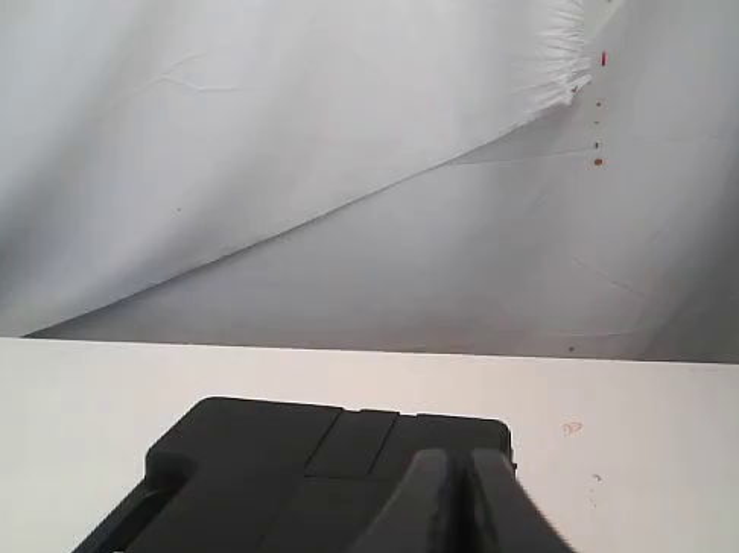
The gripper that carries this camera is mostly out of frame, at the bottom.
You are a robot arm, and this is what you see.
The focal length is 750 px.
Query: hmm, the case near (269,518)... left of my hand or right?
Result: left
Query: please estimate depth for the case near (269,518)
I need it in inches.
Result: 15.4
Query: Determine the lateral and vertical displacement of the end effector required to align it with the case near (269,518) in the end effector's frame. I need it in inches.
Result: left by 3.6, then down by 6.1
